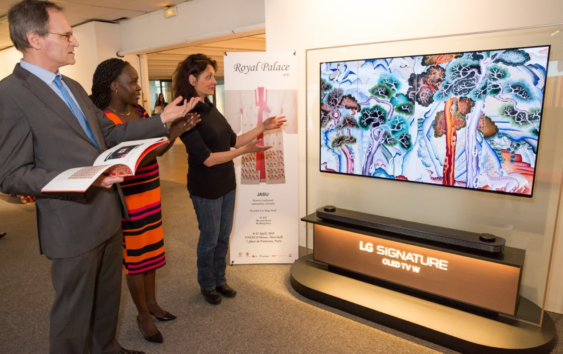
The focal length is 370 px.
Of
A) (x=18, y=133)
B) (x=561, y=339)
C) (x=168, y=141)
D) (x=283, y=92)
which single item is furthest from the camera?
(x=283, y=92)

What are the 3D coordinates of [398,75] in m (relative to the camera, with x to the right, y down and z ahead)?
(0.86, -0.75, 2.74)

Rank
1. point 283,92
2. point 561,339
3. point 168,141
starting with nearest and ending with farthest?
point 168,141, point 561,339, point 283,92

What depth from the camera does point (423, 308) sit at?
247cm

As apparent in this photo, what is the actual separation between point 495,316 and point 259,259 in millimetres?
1959

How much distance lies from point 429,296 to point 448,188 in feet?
2.62

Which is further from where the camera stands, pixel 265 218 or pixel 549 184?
pixel 265 218

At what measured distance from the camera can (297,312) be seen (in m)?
2.68

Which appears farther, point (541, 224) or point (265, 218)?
point (265, 218)

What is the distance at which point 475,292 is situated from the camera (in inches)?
93.3

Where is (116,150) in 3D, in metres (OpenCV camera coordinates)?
(-0.69, -0.11, 1.55)

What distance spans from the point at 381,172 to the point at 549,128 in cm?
111

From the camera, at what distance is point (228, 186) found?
2.68 m

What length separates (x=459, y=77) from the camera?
2.48 metres

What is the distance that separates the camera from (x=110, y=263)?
184cm

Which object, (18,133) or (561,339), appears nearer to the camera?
(18,133)

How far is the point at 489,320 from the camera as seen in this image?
90.7 inches

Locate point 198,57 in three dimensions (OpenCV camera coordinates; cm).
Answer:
(-56, -81, 252)

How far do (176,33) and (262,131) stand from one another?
396cm

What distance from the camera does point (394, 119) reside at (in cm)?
281

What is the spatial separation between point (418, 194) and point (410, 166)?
0.29 metres

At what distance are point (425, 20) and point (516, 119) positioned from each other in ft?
3.32

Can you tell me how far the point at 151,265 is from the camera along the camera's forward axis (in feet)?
7.72
